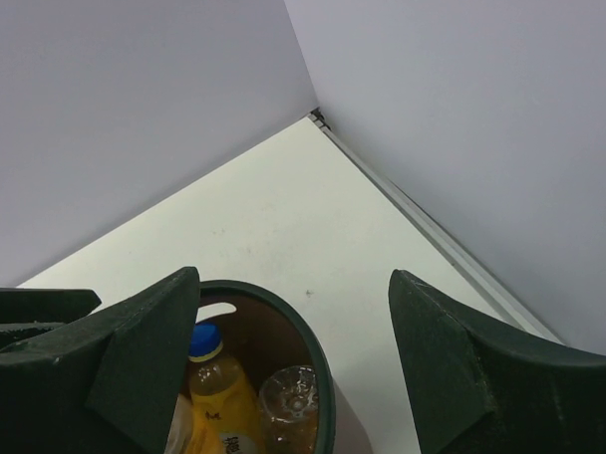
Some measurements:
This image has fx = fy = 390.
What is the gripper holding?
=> Nothing between its fingers
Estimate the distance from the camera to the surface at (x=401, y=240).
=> ~560 mm.
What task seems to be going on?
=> The gripper seems to be reaching toward a dark bin of bottles, perhaps to sort them or move the bin.
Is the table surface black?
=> No, it's white
